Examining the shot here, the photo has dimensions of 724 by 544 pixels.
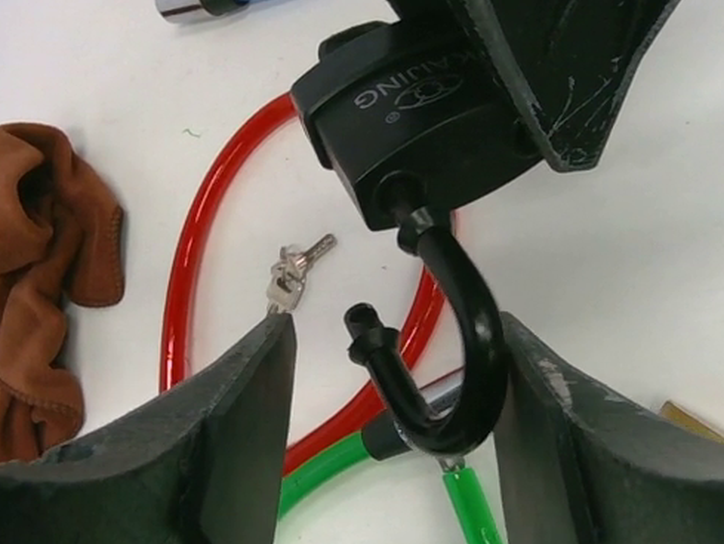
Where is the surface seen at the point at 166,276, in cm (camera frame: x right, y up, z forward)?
(-11.6, -0.2, 38.9)

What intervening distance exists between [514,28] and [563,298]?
0.503 ft

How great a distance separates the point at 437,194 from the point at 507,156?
0.061 feet

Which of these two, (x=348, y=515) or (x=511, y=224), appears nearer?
(x=511, y=224)

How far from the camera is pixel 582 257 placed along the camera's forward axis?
0.246 metres

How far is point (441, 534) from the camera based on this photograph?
26.3 centimetres

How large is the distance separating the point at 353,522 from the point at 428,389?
7.1cm

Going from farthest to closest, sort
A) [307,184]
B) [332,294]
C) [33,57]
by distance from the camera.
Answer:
1. [33,57]
2. [307,184]
3. [332,294]

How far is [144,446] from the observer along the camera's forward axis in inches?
3.05

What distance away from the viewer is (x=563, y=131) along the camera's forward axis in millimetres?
136

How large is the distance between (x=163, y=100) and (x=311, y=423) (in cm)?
23.9

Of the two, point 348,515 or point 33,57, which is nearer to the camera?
point 348,515

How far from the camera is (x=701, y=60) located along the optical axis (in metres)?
0.230

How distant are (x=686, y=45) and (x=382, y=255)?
0.154m

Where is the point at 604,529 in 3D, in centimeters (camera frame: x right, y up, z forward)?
(2.4, -2.6, 6.4)

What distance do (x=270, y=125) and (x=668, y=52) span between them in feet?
0.670

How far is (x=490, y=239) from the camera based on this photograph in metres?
0.270

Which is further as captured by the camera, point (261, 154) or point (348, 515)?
point (261, 154)

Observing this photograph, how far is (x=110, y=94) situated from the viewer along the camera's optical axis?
0.456 m

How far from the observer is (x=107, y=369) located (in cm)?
40.7

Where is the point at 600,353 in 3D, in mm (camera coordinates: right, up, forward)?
(90, -31, 237)

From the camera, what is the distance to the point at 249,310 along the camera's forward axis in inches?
13.57

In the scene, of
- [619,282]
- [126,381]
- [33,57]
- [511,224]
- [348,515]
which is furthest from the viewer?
[33,57]
